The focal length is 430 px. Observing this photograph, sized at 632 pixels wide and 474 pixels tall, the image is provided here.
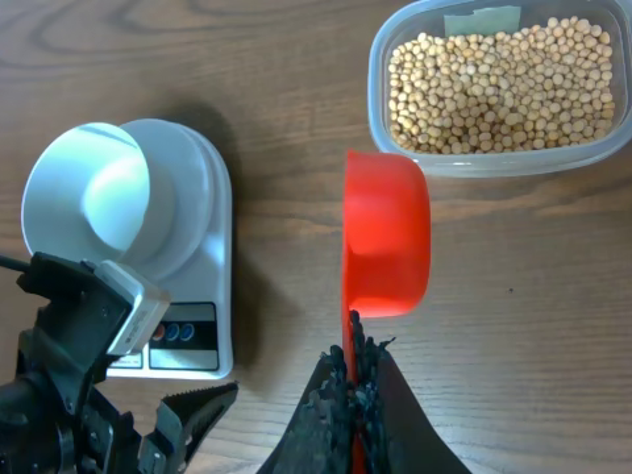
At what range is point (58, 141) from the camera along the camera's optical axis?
340mm

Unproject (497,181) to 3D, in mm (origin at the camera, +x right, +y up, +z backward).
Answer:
(135, 42, -309)

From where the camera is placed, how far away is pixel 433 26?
0.281 metres

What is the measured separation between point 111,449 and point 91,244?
18.9 cm

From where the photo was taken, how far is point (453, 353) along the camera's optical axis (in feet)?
0.994

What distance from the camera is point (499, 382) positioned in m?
0.290

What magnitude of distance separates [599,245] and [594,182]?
0.147 ft

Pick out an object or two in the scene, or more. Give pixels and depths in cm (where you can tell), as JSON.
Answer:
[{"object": "white scale", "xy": [196, 269], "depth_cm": 35.6}, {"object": "pale bowl", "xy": [103, 198], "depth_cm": 37.7}, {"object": "red scoop", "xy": [387, 237]}]

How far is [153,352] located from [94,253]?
9.5cm

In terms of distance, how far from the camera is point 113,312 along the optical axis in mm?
237

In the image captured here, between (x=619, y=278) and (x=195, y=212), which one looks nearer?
(x=619, y=278)

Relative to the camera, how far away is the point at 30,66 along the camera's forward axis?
494 mm

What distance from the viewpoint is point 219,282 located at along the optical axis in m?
0.349

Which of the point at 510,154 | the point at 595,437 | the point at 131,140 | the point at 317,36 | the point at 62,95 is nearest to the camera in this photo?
the point at 510,154

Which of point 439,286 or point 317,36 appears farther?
point 317,36

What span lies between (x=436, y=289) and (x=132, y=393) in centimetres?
28.1

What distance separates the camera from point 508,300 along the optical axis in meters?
0.295

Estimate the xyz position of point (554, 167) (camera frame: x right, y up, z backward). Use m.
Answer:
(0.138, 0.040, -0.236)
